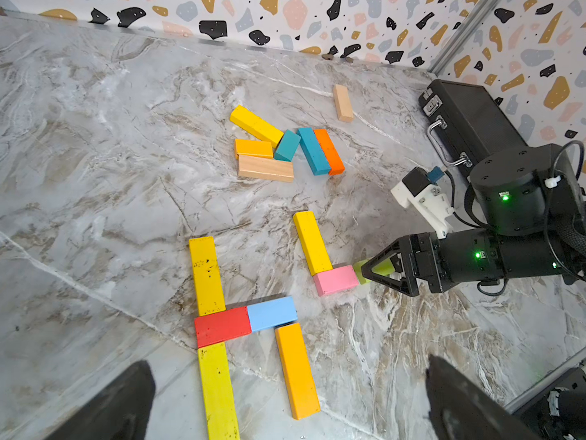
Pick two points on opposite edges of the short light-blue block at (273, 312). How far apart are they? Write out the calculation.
Actual size ~ 5.7 cm
Edge pixels: (249, 319), (294, 307)
Size in pixels = sqrt((294 - 249)**2 + (319 - 307)**2) = 47 px
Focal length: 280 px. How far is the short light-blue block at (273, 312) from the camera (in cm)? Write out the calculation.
Distance = focal length * actual size / size in pixels = 280 * 5.7 / 47 = 34.0 cm
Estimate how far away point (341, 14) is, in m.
0.625
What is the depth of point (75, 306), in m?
0.287
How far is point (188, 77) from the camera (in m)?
0.484
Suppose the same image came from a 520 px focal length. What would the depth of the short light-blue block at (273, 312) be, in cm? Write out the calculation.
Distance = focal length * actual size / size in pixels = 520 * 5.7 / 47 = 63.1 cm
